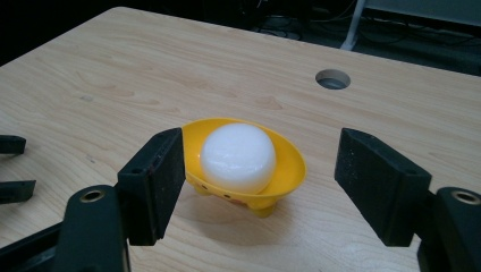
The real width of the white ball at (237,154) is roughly 62 mm.
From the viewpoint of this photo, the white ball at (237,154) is 204 mm away.
